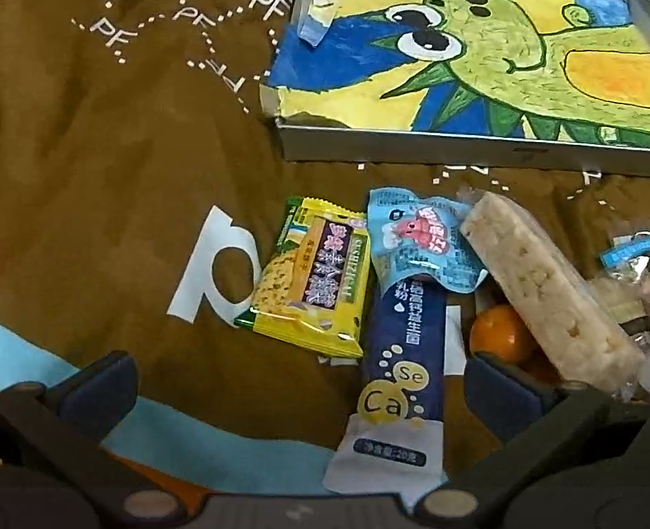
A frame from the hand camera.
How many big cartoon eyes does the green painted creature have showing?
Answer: Two big eyes are showing.
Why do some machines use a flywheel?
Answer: A flywheel stores rotational energy and smooths out changes in speed.
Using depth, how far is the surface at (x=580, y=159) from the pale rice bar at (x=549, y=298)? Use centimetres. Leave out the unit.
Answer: 15.2
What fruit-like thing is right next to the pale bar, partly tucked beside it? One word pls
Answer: Orange
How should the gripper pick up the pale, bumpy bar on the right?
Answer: Grip it gently across its narrow sides so it doesn't crumble or get crushed.
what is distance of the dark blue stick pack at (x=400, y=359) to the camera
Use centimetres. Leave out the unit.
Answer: 22.2
